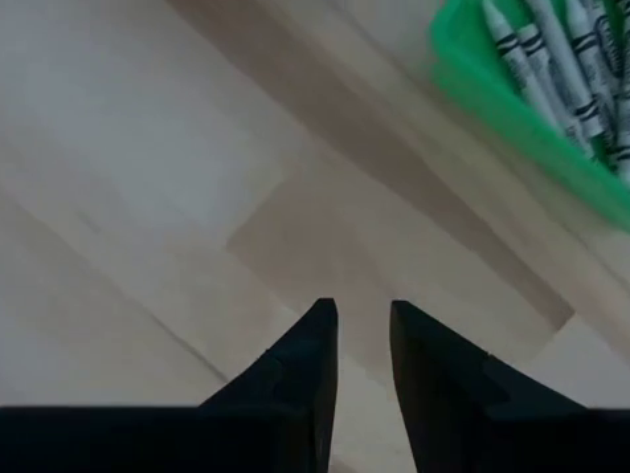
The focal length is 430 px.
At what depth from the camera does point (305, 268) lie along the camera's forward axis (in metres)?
0.205

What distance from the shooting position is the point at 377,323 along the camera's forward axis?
209 millimetres

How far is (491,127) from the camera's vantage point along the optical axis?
0.643 feet

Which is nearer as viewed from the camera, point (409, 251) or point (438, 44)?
point (438, 44)

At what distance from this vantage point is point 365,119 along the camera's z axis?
0.199 meters

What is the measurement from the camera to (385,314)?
0.686 feet

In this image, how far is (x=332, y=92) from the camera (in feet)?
0.648

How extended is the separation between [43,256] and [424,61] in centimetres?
19.6

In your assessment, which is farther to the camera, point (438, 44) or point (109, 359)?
point (109, 359)

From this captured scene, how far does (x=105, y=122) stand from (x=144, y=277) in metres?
0.072

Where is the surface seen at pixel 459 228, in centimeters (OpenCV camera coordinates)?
(7.0, -0.4, 20.6)

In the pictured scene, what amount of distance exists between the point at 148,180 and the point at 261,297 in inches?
2.92

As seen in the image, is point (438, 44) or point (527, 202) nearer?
point (438, 44)

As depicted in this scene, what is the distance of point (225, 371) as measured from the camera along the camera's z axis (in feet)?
0.684

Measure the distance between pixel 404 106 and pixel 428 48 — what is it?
28 mm

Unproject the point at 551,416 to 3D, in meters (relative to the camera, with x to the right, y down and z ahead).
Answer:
(0.023, 0.018, 0.041)

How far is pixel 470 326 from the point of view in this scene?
0.693 ft
